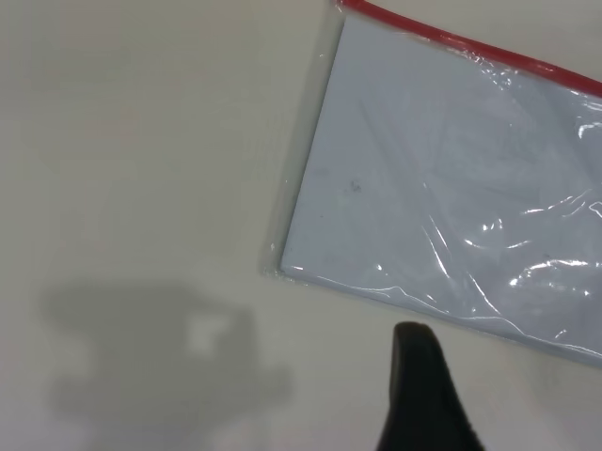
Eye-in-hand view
The spot at pixel [352, 167] is at a depth of 18.0 inches.
The straight-line distance between the spot at pixel [449, 195] and the spot at pixel [579, 408] is 7.9 inches.
Going straight from the spot at pixel [451, 209] to the spot at pixel [81, 113] covers 11.3 inches.
The camera is separated from the spot at pixel [214, 274] by 16.6 inches.
